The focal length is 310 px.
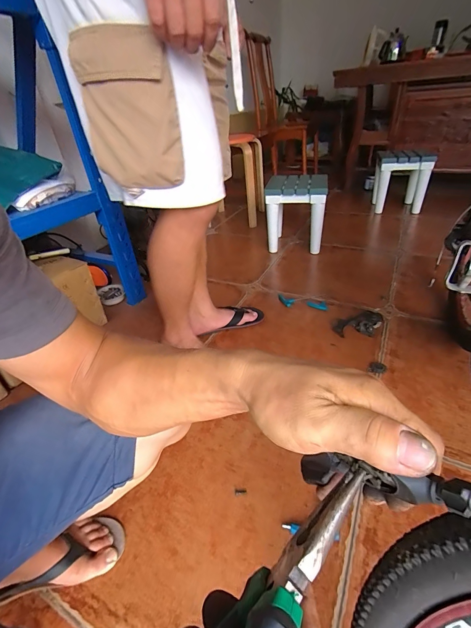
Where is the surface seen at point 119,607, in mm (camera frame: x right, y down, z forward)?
(-177, 447, 468)

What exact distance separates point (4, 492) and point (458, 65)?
2.622 meters

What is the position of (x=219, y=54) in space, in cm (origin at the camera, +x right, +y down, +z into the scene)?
(-3.0, -48.7, 57.6)

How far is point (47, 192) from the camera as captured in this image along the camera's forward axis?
2.667 ft

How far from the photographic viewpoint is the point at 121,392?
26.6cm

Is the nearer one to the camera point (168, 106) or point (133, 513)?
point (168, 106)

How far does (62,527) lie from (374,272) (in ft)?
4.106

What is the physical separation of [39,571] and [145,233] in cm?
111.8

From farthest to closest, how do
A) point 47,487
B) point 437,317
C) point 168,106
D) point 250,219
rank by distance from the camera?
1. point 250,219
2. point 437,317
3. point 168,106
4. point 47,487

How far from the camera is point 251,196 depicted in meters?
1.623

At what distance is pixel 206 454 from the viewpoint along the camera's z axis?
0.662 m

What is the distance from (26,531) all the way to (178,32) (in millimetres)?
581

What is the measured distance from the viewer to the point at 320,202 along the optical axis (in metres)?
1.237

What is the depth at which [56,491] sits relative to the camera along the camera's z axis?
1.073 feet

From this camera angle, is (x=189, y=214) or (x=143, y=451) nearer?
(x=143, y=451)

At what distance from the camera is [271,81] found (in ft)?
7.250

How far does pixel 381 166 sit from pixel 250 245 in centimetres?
85.1

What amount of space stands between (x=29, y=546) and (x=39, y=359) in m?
0.225

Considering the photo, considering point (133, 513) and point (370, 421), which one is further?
point (133, 513)

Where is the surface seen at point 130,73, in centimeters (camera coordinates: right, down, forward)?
(-14.1, -32.3, 41.3)

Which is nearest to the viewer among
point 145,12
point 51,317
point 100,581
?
point 51,317

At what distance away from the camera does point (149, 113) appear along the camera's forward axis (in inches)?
17.03

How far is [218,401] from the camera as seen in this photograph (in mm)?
227
